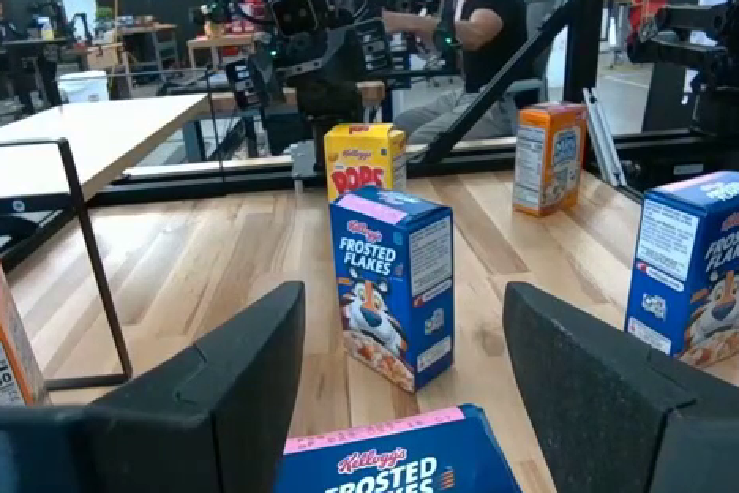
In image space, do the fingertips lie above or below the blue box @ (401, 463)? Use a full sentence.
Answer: In the frame, the fingertips are above the blue box @ (401, 463).
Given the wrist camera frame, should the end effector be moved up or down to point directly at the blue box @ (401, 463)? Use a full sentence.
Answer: In image space, the end effector points at the blue box @ (401, 463) after moving down.
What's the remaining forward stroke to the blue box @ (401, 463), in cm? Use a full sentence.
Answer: The approach-axis offset between the TCP and the blue box @ (401, 463) is 0.9 cm.
